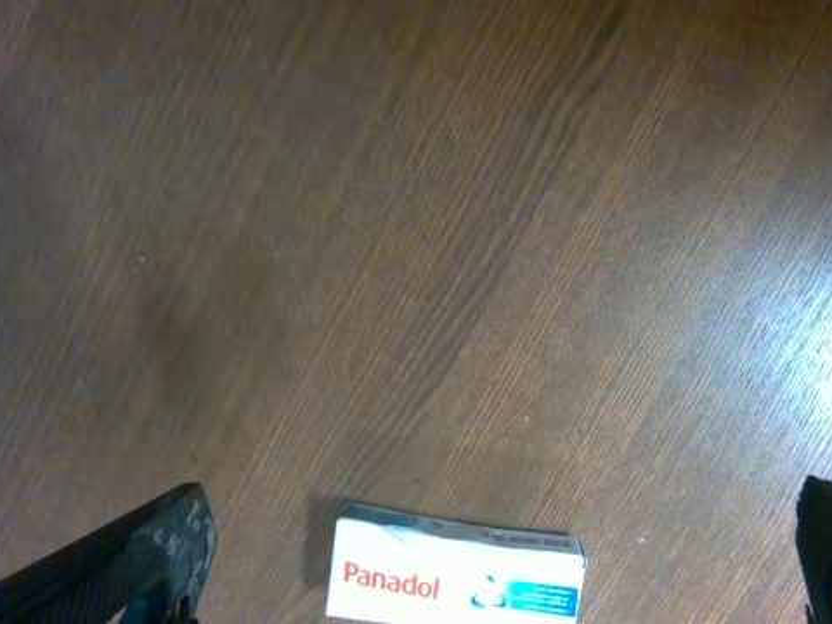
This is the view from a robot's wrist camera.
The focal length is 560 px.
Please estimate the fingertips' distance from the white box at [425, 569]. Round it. Roughly 20 centimetres.
